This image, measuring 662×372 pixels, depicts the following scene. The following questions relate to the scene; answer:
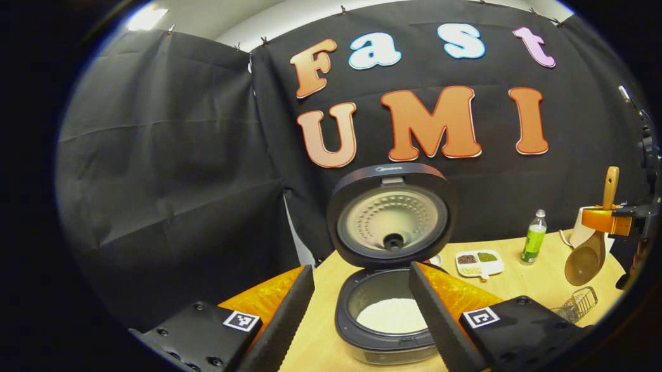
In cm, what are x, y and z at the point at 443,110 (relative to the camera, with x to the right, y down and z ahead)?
(41.0, -32.1, 61.7)

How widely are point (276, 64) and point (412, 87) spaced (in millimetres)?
832

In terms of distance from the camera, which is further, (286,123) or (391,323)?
(286,123)

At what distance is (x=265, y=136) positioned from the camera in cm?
111.6

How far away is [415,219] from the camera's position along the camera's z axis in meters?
0.344

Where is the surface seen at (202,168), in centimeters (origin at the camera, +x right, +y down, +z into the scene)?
(-55.1, -8.0, 73.5)

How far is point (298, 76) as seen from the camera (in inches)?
36.48

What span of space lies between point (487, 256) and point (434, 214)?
0.444 meters

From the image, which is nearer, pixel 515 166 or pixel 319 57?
pixel 515 166

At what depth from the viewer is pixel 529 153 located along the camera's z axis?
46.7 centimetres

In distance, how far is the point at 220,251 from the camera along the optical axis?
75.3 cm

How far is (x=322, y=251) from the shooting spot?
1.270m

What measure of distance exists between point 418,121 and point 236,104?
0.922 m

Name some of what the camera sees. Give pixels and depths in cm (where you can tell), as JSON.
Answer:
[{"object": "rice cooker", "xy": [387, 324], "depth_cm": 31.5}, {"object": "wooden spoon", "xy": [587, 258]}, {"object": "wire holder", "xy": [578, 303]}, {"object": "wooden table", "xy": [323, 362]}, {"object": "small divided dish", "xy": [479, 262], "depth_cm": 48.5}]

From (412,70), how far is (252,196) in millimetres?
991

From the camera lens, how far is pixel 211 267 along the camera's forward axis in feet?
2.255

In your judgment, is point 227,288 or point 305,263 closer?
point 227,288

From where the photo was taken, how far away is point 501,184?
0.564 m
